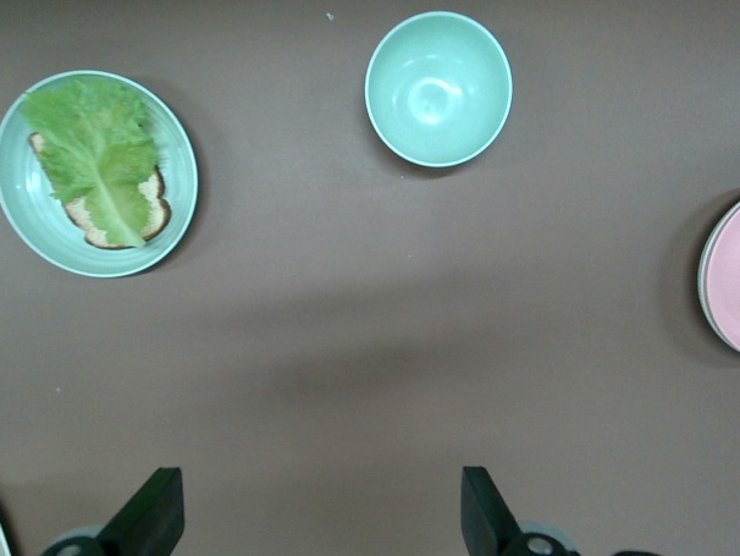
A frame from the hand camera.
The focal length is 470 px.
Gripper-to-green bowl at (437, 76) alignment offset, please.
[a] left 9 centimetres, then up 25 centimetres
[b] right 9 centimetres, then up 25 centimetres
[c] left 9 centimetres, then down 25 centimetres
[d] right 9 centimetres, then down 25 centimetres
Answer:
b
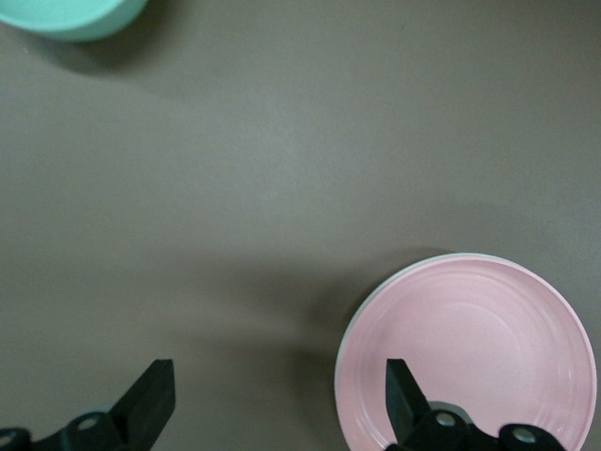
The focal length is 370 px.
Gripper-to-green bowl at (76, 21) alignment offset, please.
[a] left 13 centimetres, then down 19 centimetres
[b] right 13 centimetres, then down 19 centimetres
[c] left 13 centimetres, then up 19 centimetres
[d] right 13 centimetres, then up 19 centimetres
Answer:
c
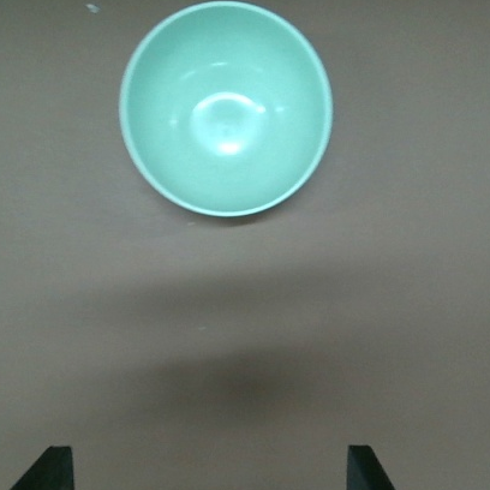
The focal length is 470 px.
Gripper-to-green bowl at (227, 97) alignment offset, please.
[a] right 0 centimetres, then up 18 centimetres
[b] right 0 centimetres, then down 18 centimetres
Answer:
a
